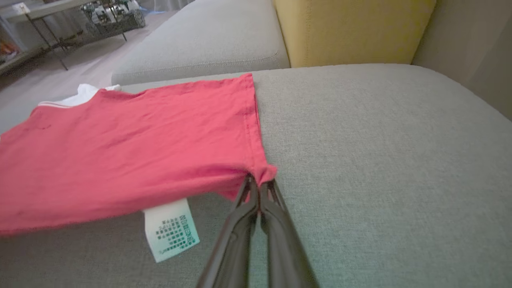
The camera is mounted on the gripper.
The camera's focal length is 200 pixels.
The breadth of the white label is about 0.041 m.
